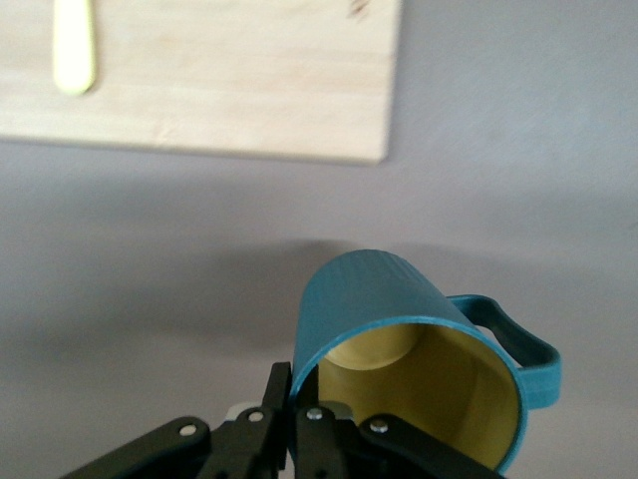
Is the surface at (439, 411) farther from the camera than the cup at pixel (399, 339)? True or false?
false

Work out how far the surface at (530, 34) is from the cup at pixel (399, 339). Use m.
0.216m

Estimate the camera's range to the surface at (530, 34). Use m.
0.251m

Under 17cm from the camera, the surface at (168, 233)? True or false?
false

